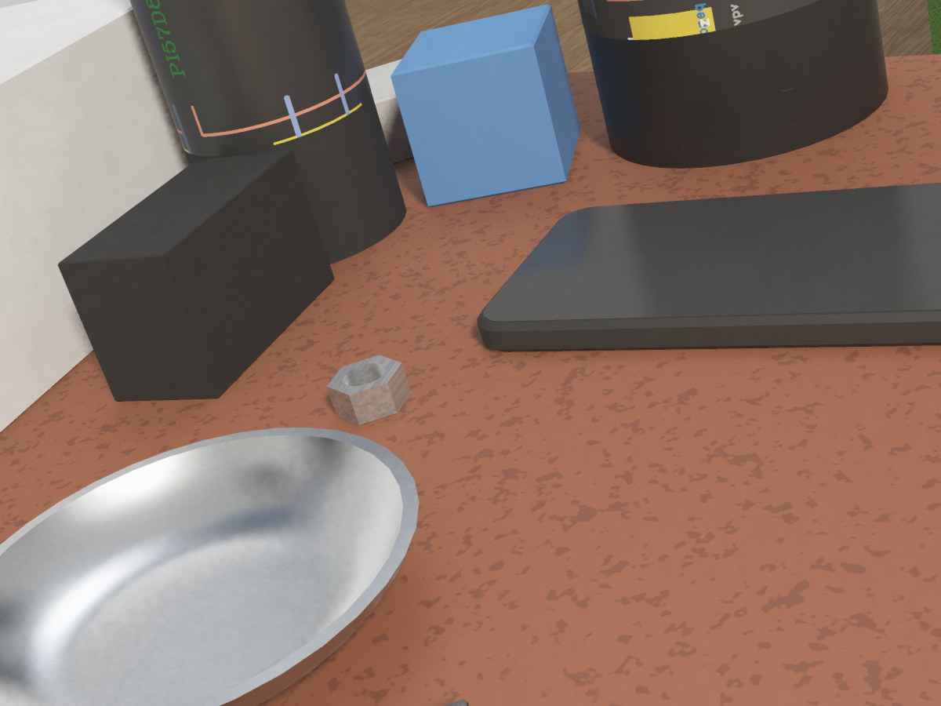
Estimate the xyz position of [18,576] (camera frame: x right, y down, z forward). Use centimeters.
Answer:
(-9.0, 4.4, 28.0)

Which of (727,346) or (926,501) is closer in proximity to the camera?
(926,501)

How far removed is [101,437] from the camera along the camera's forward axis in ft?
1.18

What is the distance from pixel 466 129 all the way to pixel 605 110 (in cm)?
4.5

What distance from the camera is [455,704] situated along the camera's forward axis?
21.6cm

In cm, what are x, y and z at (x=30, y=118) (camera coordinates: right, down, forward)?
(-12.2, -6.5, 39.2)

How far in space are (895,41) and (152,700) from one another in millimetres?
2711

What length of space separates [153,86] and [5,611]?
215 millimetres

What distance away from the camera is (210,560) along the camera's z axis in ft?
0.93

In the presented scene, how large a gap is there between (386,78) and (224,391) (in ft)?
0.61

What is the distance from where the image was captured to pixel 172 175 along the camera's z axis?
44.9 centimetres

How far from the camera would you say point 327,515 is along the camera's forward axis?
11.13 inches

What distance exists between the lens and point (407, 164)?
1.611 ft

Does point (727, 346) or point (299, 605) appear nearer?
point (299, 605)

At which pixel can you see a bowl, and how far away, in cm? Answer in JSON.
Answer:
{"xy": [203, 572], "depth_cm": 28.1}

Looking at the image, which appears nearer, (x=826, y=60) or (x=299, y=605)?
(x=299, y=605)

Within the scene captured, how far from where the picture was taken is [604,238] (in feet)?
1.20

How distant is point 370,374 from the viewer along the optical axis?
13.27 inches
